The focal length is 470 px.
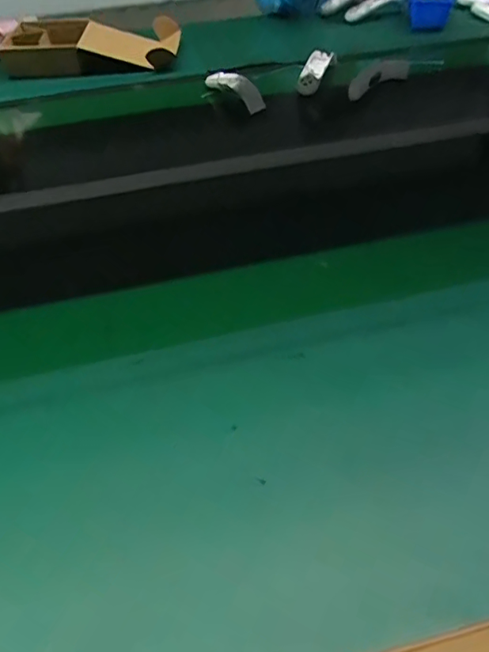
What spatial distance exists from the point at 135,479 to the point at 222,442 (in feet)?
0.411

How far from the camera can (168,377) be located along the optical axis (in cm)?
64.2

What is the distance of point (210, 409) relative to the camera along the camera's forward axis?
24.97 inches

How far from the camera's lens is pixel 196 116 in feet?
4.024

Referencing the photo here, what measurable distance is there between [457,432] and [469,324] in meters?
0.160

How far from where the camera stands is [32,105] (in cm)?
135.7

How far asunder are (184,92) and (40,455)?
927 millimetres

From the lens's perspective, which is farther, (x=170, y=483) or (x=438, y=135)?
(x=438, y=135)

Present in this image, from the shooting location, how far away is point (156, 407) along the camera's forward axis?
636mm

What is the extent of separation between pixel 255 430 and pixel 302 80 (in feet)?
2.909

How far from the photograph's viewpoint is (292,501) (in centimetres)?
61.1

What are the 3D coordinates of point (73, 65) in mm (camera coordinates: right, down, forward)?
(-439, -672, 1223)

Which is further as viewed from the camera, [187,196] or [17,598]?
[187,196]

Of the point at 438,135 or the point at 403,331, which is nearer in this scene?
the point at 403,331

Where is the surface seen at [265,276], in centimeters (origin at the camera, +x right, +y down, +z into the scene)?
(3.4, -8.0, 76.8)

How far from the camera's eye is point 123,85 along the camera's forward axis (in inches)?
47.90

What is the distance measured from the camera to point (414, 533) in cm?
57.3

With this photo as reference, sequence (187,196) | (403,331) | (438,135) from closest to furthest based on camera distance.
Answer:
1. (403,331)
2. (438,135)
3. (187,196)

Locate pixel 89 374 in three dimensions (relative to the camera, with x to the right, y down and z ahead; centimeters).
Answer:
(-20.7, 6.5, 63.2)

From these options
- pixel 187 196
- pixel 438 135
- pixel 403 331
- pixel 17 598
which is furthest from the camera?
pixel 187 196

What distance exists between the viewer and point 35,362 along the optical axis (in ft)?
2.050

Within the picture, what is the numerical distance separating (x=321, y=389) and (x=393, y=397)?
3.85 inches

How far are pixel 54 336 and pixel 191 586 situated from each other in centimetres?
37.0
